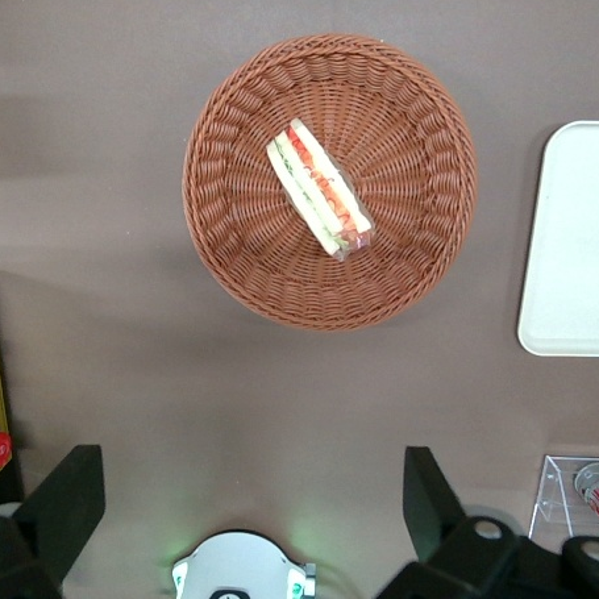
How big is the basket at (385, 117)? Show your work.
Physical size: about 29.1 cm
Edges: (329, 34), (329, 329)
Size in pixels = 329 - 34 = 295 px
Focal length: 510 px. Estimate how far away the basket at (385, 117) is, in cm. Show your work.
Depth = focal length * physical size / size in pixels = 510 * 29.1 / 295 = 50.3 cm
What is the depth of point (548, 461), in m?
0.66
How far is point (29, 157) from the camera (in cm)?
56.4
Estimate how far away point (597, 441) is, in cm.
64.8
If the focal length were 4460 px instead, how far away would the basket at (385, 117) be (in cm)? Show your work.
Depth = focal length * physical size / size in pixels = 4460 * 29.1 / 295 = 440.0 cm
